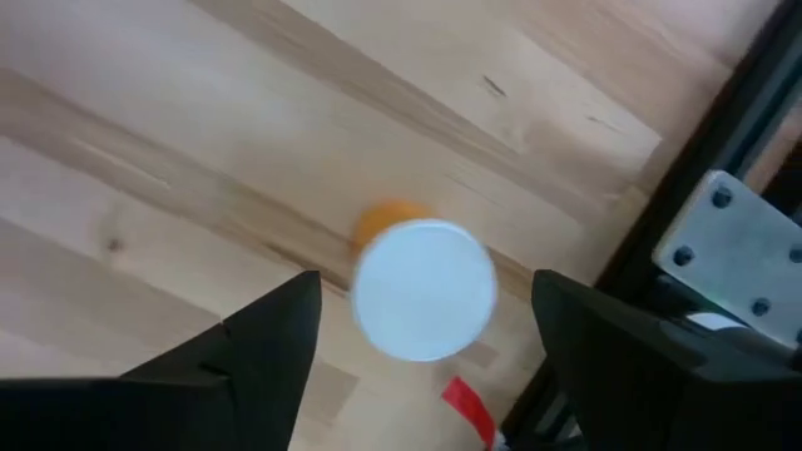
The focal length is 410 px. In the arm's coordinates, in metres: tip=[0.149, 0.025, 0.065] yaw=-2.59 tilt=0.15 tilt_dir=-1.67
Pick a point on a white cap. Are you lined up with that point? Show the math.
White cap: at (424, 281)
Going straight down, the gripper lands at: (427, 278)
Offset right in the image ≈ -0.001 m
Offset up in the image ≈ 0.000 m
Image right, in the arm's axes = (cos(yaw), sin(yaw)) = (cos(-2.59), sin(-2.59)) = (-0.852, -0.524)
Image up, in the arm's axes = (-sin(yaw), cos(yaw)) = (0.524, -0.852)
Move = offset right × image right + offset up × image up = -0.001 × (-0.852, -0.524) + 0.000 × (0.524, -0.852) = (0.001, 0.001) m
New position = tip + move = (0.149, 0.025) + (0.001, 0.001) = (0.150, 0.026) m
Distance to move = √(0.001² + 0.001²) = 0.001 m
Lined up (within 0.02 m)? 0.001 < 0.02, so yes
